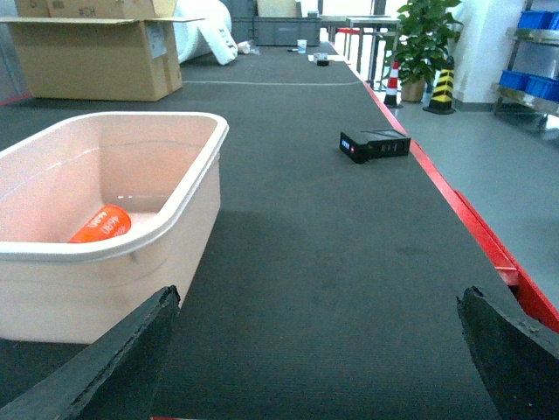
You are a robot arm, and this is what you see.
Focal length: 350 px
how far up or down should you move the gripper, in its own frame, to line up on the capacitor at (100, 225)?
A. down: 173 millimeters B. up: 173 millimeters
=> A.
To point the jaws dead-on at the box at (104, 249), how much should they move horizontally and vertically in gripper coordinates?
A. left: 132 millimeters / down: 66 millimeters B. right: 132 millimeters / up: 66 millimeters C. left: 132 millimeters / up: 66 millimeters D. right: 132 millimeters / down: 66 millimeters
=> A.
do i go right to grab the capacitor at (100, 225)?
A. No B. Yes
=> A.
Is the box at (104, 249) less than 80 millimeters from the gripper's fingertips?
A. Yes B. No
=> B.
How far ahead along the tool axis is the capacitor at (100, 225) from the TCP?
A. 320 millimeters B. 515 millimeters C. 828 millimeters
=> A.
